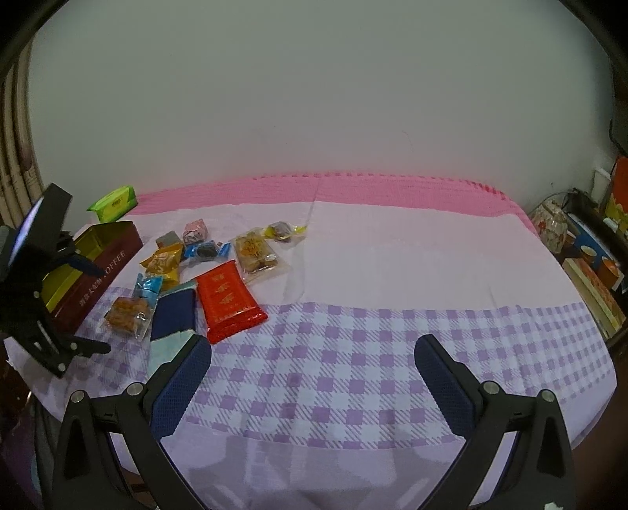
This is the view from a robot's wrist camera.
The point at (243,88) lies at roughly forty-two centimetres from the camera.
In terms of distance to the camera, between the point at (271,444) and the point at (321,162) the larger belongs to the point at (321,162).
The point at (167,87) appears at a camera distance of thirty-nine centimetres.
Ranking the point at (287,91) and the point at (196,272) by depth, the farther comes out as the point at (287,91).
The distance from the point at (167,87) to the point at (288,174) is forty-one centimetres.
